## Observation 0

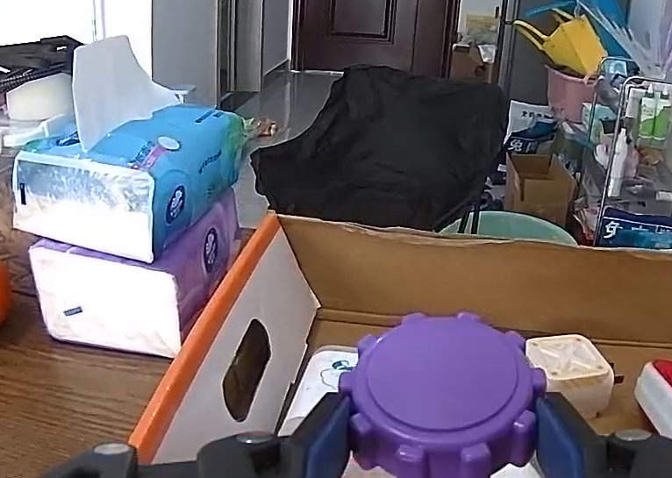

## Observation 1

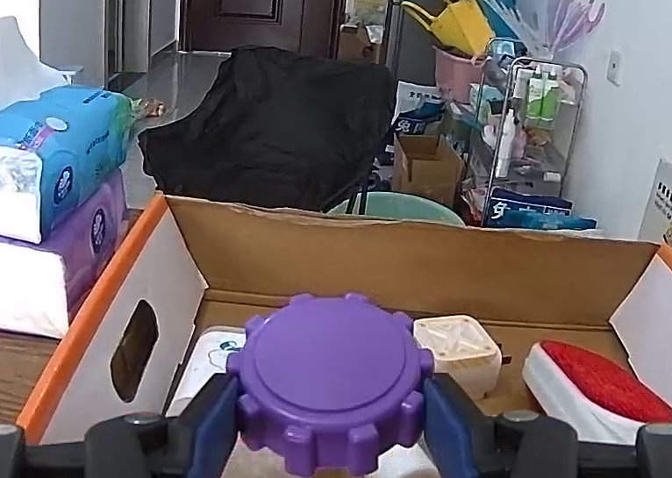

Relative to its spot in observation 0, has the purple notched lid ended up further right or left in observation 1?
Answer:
Left.
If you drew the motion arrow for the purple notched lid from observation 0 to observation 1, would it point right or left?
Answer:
Left.
